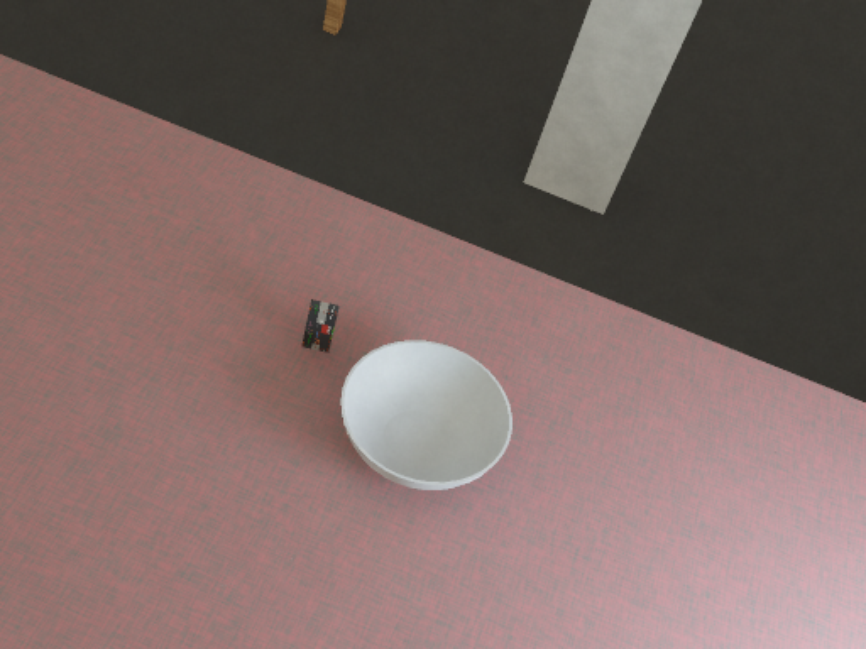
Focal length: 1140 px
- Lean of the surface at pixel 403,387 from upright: 50°
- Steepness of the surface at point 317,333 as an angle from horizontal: 90°
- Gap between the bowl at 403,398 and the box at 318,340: 5 centimeters
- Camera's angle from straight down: 41°
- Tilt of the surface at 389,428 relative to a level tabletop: 2°
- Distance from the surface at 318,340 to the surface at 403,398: 11 centimeters
